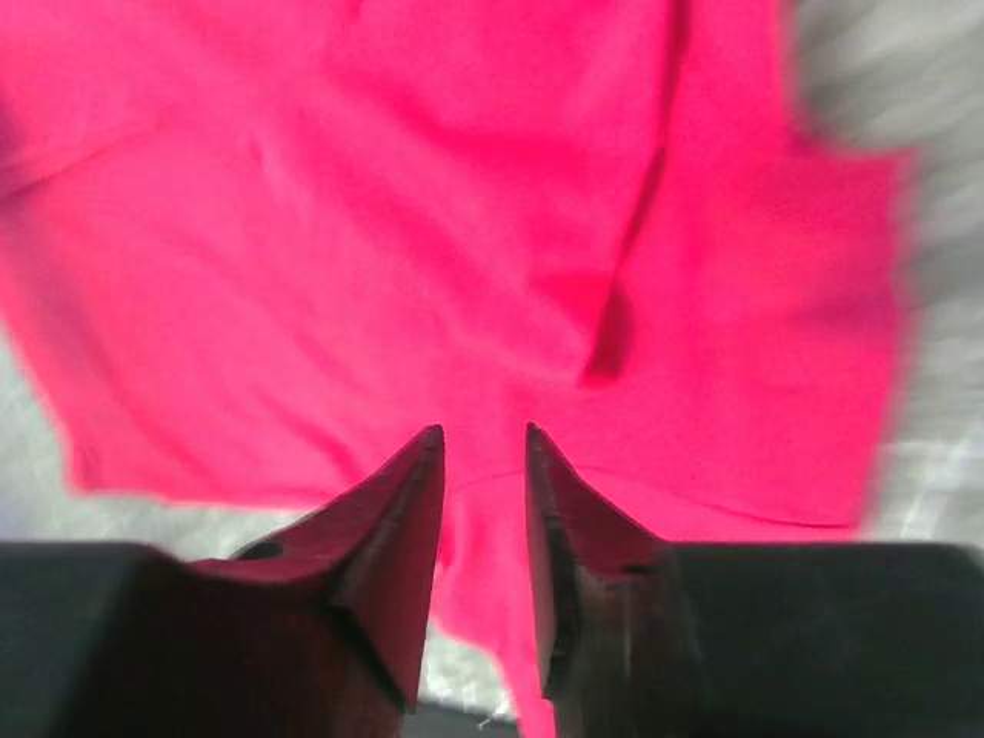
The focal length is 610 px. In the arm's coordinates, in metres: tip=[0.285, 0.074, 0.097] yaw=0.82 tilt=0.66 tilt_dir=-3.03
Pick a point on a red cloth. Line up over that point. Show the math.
Red cloth: pixel (309, 229)
Where the gripper would land: (613, 327)
Offset right in the picture ≈ -0.146 m
Offset up in the picture ≈ 0.017 m
Picture right, in the arm's axes = (cos(yaw), sin(yaw)) = (cos(0.82), sin(0.82)) = (0.682, 0.731)
Picture up, in the arm's axes = (-sin(yaw), cos(yaw)) = (-0.731, 0.682)
Move = offset right · picture right + offset up · picture up = -0.146 · (0.682, 0.731) + 0.017 · (-0.731, 0.682) = (-0.112, -0.095) m
Goal = tip + move = (0.285, 0.074) + (-0.112, -0.095) = (0.173, -0.021) m
Length of the move = √((-0.112)² + (-0.095)²) = 0.147 m
Lined up to begin with (within 0.02 m)? 0.147 ≥ 0.02, so no
